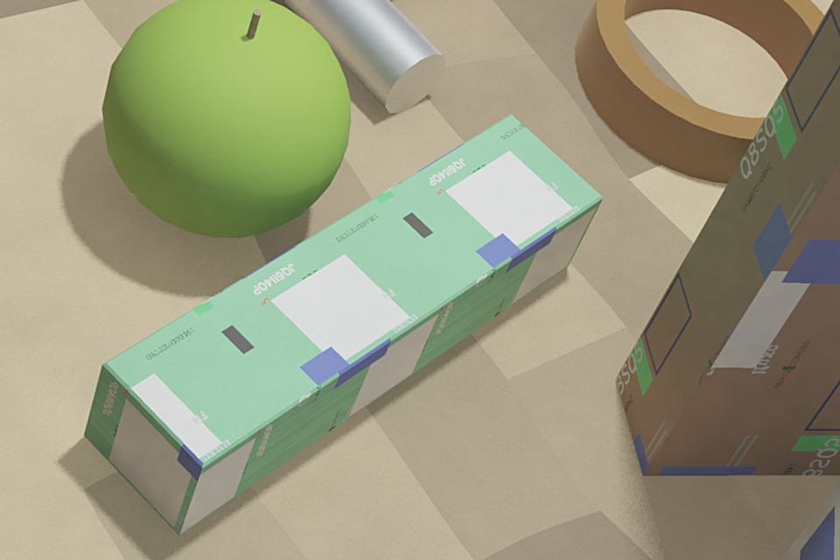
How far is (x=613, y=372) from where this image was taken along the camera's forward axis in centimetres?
69.3

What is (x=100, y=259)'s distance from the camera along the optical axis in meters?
0.666

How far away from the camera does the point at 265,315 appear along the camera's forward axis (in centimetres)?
62.2

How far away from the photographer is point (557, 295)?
27.86 inches

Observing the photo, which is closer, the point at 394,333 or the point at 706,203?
the point at 394,333

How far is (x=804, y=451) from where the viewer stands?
0.675 m

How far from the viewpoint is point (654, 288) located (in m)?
0.721

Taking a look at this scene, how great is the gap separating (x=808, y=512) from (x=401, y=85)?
0.196 meters

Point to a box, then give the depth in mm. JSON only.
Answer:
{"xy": [336, 322], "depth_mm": 627}

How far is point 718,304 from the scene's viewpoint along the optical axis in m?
0.622

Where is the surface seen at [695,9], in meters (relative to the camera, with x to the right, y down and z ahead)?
(0.104, -0.103, 0.813)

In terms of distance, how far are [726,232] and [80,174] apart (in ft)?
0.686

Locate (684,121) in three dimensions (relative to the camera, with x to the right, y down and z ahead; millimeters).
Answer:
(92, -55, 741)

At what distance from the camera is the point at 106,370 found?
0.597m

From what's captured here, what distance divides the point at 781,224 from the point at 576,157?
0.563 ft

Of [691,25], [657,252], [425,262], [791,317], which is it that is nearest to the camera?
[791,317]

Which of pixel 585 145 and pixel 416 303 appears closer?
pixel 416 303

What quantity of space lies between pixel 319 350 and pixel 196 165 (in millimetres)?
68
